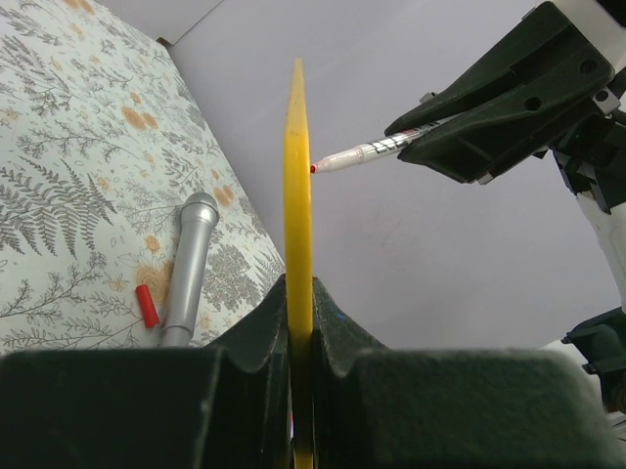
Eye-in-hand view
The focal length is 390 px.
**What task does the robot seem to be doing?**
It seems to be writing or drawing on the yellow-edged object with a red marker.

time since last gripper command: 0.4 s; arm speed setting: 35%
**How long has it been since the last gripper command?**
0.4 s

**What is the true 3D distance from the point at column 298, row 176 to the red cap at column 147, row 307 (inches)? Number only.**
12.6

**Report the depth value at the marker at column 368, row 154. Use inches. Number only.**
7.9

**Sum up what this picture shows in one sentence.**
Two robot grippers work beside a leaf-patterned surface, one holding a thin yellow item and the other bringing an uncapped marker up to it.

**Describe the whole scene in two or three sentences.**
A black gripper in the foreground holds a thin yellow object upright, while a second robot arm holds a white marker with its red tip against it. To the left is a surface covered with a leaf and flower pattern, with a silver microphone-like tube and a small red cap lying on it. A plain grey area fills much of the background.

